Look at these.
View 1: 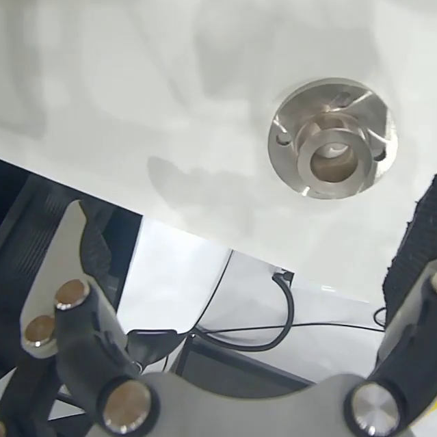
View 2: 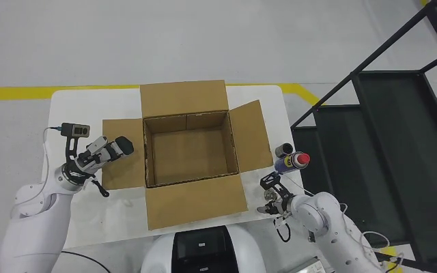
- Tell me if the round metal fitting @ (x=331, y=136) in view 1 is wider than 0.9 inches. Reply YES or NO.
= YES
